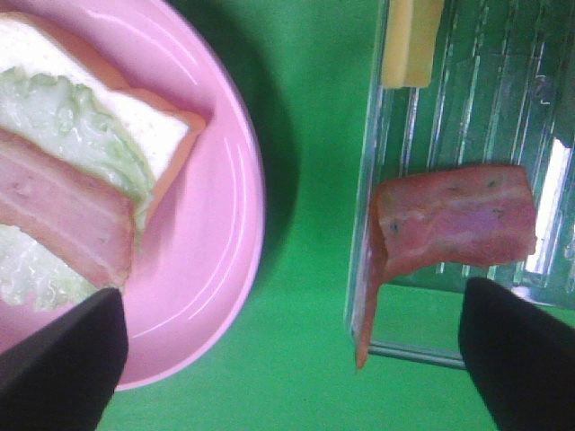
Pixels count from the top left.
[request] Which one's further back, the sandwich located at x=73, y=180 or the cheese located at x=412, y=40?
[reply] I think the sandwich.
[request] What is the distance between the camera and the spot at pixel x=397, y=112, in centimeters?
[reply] Approximately 18.9 cm.
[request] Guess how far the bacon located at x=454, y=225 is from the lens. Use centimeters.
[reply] 19.3 cm or so.
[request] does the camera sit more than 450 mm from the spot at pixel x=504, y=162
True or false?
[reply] False.
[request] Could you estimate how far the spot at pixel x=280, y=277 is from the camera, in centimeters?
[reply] Maybe 21.9 cm.
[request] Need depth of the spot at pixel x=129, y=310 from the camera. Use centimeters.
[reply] Around 23.3 cm.
